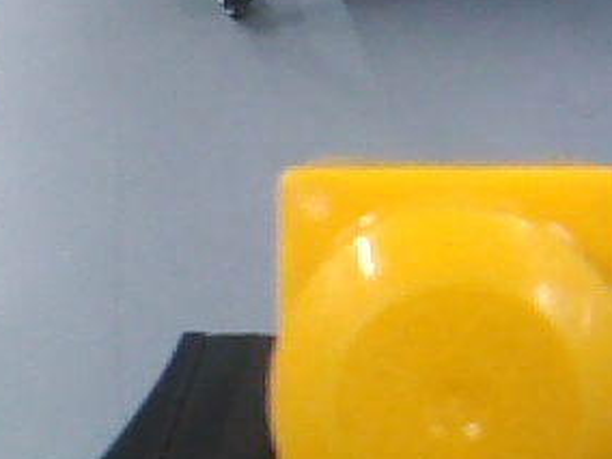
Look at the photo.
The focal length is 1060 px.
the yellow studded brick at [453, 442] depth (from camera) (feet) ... 0.3
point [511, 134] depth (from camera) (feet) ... 5.7
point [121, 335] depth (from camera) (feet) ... 4.9
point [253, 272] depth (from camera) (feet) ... 5.1
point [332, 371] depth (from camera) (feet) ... 0.3
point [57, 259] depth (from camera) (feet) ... 5.3
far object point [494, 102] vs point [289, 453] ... point [494, 102]
